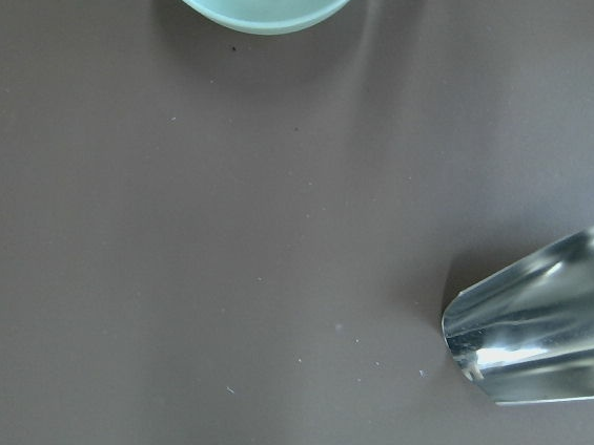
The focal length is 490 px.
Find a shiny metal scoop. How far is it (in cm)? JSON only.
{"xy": [546, 330], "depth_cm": 27.4}
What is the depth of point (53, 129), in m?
0.311
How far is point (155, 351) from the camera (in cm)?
30.5
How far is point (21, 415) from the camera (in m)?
0.306
